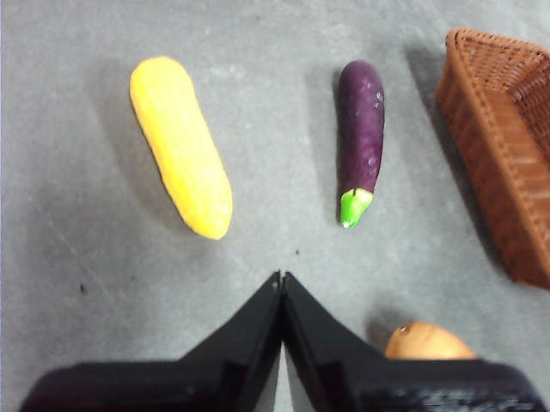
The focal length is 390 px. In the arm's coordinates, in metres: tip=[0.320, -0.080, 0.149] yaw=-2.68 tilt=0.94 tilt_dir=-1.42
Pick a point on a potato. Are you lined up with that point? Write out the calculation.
Potato: at (427, 342)
Going straight down, the gripper lands at: (197, 351)
Gap right in the picture: about 0.139 m
Gap up in the picture: about 0.007 m
Picture right, in the arm's axes = (cos(yaw), sin(yaw)) = (cos(-2.68), sin(-2.68)) = (-0.895, -0.445)
Picture up, in the arm's axes = (-sin(yaw), cos(yaw)) = (0.445, -0.895)
Move = gap right * picture right + gap up * picture up = 0.139 * (-0.895, -0.445) + 0.007 * (0.445, -0.895) = (-0.121, -0.068) m
Goal = tip + move = (0.320, -0.080) + (-0.121, -0.068) = (0.199, -0.148) m
Distance to move = sqrt((-0.121)^2 + (-0.068)^2) = 0.139 m
Lined up (within 0.02 m)? 0.139 >= 0.02, so no
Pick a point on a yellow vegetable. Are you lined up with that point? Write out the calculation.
Yellow vegetable: at (179, 144)
Going straight down, the gripper lands at: (197, 351)
Gap right in the picture: about -0.034 m
Gap up in the picture: about 0.121 m
Picture right, in the arm's axes = (cos(yaw), sin(yaw)) = (cos(-2.68), sin(-2.68)) = (-0.895, -0.445)
Picture up, in the arm's axes = (-sin(yaw), cos(yaw)) = (0.445, -0.895)
Move = gap right * picture right + gap up * picture up = -0.034 * (-0.895, -0.445) + 0.121 * (0.445, -0.895) = (0.084, -0.093) m
Goal = tip + move = (0.320, -0.080) + (0.084, -0.093) = (0.404, -0.173) m
Distance to move = sqrt(0.084^2 + (-0.093)^2) = 0.125 m
Lined up (within 0.02 m)? 0.125 >= 0.02, so no
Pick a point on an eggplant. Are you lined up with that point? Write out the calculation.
Eggplant: at (359, 139)
Going straight down, the gripper lands at: (197, 351)
Gap right in the picture: about 0.112 m
Gap up in the picture: about 0.172 m
Picture right, in the arm's axes = (cos(yaw), sin(yaw)) = (cos(-2.68), sin(-2.68)) = (-0.895, -0.445)
Picture up, in the arm's axes = (-sin(yaw), cos(yaw)) = (0.445, -0.895)
Move = gap right * picture right + gap up * picture up = 0.112 * (-0.895, -0.445) + 0.172 * (0.445, -0.895) = (-0.024, -0.204) m
Goal = tip + move = (0.320, -0.080) + (-0.024, -0.204) = (0.296, -0.284) m
Distance to move = sqrt((-0.024)^2 + (-0.204)^2) = 0.205 m
Lined up (within 0.02 m)? 0.205 >= 0.02, so no
